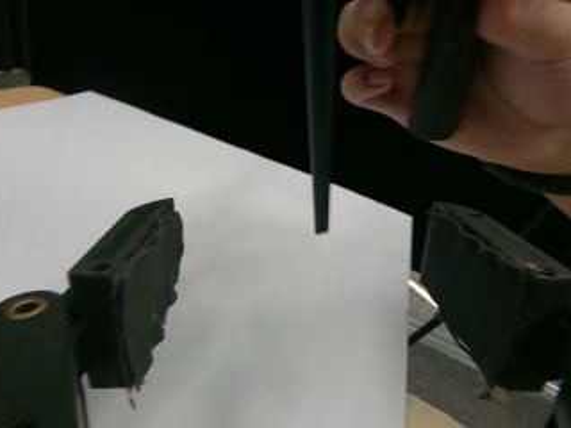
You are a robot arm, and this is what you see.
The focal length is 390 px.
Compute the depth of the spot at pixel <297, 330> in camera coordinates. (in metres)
0.282
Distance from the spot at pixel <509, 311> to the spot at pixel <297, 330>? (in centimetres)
21.7
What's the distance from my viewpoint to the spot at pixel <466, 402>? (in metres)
1.138
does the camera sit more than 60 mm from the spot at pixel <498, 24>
Yes.
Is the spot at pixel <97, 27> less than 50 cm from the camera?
No.
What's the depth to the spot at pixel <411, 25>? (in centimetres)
17.2
